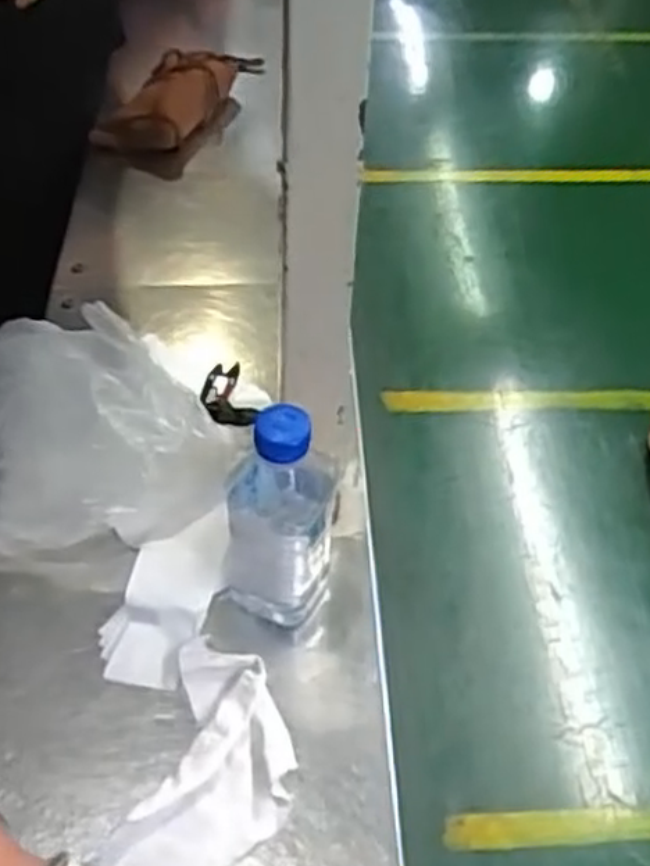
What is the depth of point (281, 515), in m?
0.568
